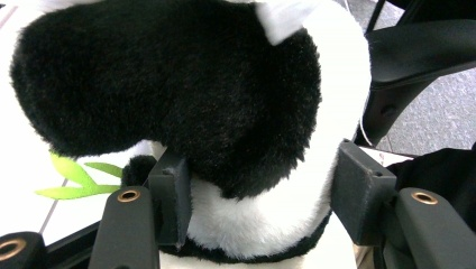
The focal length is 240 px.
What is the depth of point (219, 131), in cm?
7.4
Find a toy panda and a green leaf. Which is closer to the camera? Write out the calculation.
Toy panda: pixel (230, 81), depth ≈ 7.1 cm
Green leaf: pixel (69, 168), depth ≈ 25.6 cm
Comparison: 7.1 < 25.6
Closer to the camera: toy panda
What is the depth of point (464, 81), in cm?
121.8
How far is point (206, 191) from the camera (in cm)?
8.8
